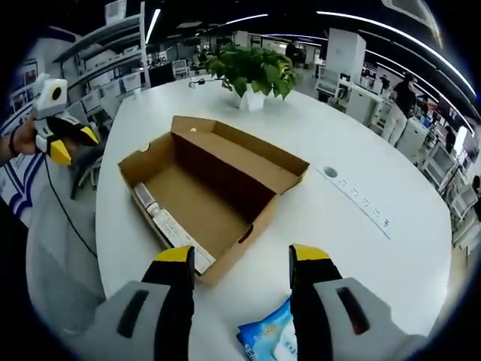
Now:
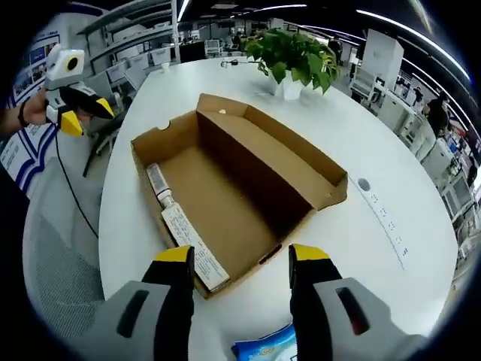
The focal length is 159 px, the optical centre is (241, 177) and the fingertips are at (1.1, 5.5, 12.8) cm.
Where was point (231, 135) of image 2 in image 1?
[204, 149]
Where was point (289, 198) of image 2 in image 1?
[257, 190]
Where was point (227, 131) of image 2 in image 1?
[200, 146]
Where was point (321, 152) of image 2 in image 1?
[283, 150]
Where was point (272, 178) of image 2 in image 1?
[241, 178]
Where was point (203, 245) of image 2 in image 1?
[190, 238]
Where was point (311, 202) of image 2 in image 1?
[274, 189]
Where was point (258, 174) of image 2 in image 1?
[229, 176]
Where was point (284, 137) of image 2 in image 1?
[249, 144]
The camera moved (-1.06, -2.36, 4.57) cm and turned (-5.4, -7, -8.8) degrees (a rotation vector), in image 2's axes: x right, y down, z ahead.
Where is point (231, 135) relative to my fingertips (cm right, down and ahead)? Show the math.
Match in image 1: (204, 149)
Lens distortion: small
Corrected for the turn = (204, 149) rotated by (5.4, 7, 8.8) degrees = (229, 130)
Parallax in y = 130 − 135 = -5 px, too small to triangulate
Depth ≈ 24.6 cm
Right of the camera = (x − centre x) × depth / focal length = (231 − 241) × 24.6 / 159 = -1.5 cm
Down from the camera = (y − centre y) × depth / focal length = (135 − 177) × 24.6 / 159 = -6.5 cm
Offset = (right, down, depth) − fingertips = (-1.5, -6.5, 24.6) − (1.1, 5.5, 12.8) = (-2.6, -12.0, 11.8) cm
Between the fingers? no
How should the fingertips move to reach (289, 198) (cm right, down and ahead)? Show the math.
Match in image 1: (257, 190)
Lens distortion: small
Corrected for the turn = (257, 190) rotated by (5.4, 7, 8.8) degrees = (276, 179)
Parallax in y = 179 − 198 = -19 px
Pixels from centre = 179 − 177 = 2 px
Depth = (focal length × move down − pixels from centre × move ahead) / parallax = (159 × (-2.36) − 2 × 4.57) / (-19) = (-375.24 − 9.14) / (-19) = -384.38 / (-19) = 20.2 cm
Right of the camera ≈ 6.4 cm
Down from the camera ≈ 2.7 cm
Offset = (right, down, depth) − fingertips = (6.4, 2.7, 20.2) − (1.1, 5.5, 12.8) = (5.3, -2.8, 7.4) cm
Between the fingers? no
